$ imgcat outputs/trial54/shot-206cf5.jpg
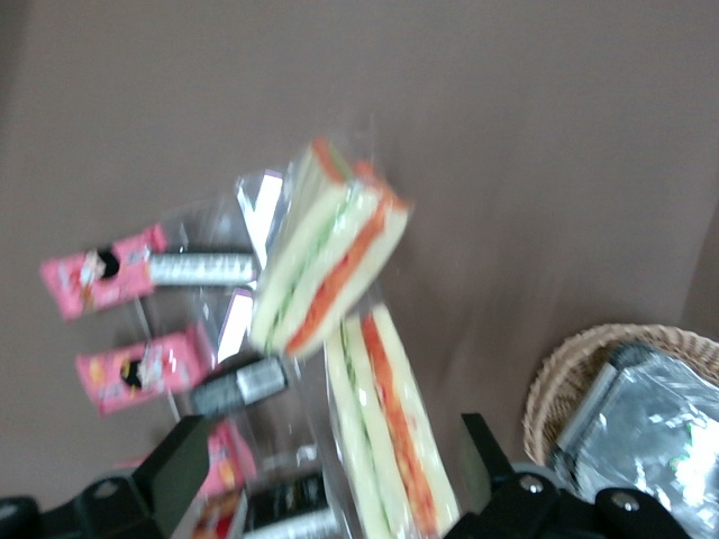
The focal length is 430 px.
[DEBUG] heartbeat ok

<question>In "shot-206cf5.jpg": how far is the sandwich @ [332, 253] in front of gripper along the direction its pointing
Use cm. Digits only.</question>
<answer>8.0</answer>
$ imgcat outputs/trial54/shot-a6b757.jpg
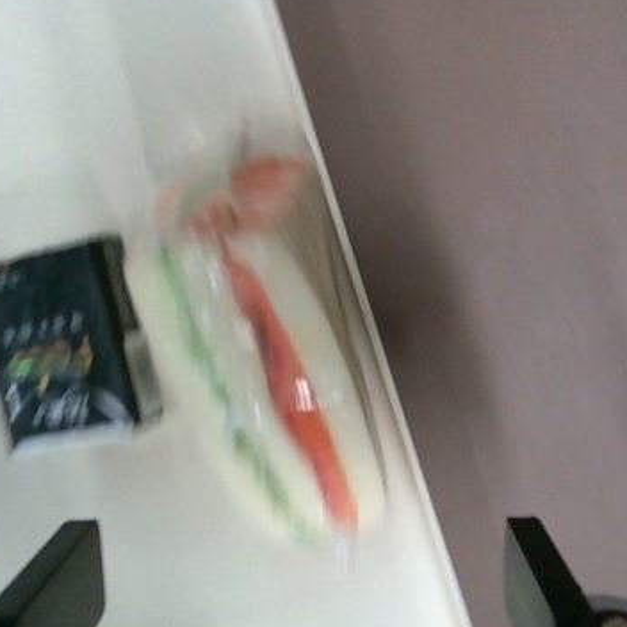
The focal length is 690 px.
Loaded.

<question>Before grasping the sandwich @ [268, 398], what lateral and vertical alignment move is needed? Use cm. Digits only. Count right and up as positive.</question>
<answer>-1.6, 1.5</answer>
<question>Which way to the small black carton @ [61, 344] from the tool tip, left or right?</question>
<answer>left</answer>
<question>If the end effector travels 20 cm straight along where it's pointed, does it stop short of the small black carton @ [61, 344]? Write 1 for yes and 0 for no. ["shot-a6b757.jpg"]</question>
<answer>0</answer>
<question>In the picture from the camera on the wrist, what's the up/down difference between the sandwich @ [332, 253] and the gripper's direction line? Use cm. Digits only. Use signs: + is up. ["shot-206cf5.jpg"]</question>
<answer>5.2</answer>
